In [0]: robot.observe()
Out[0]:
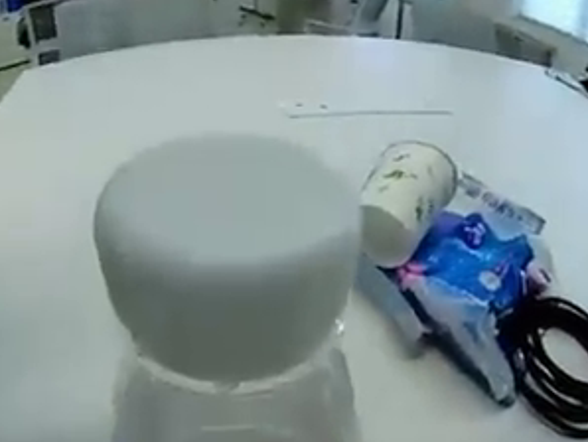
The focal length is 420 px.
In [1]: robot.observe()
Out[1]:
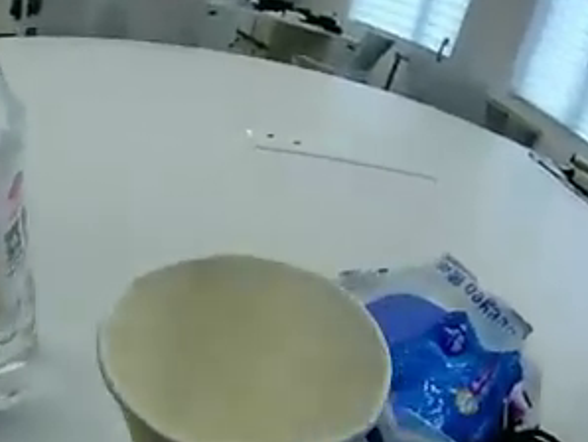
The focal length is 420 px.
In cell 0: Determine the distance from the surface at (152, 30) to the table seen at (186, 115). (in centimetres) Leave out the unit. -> 64.8
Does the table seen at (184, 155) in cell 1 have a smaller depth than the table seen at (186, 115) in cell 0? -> yes
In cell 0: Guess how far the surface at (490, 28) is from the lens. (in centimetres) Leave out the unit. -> 156.7
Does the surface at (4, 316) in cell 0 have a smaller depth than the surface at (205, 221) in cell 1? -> yes
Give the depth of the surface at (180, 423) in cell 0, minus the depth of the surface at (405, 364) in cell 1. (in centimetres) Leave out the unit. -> -15.2
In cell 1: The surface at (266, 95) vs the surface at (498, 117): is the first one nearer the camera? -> yes
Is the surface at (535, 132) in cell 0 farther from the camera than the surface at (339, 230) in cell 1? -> yes
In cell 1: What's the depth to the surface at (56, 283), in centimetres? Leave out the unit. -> 20.6
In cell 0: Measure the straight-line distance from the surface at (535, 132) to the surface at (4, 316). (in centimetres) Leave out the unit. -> 78.4
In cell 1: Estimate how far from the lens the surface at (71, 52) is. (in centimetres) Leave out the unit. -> 66.4
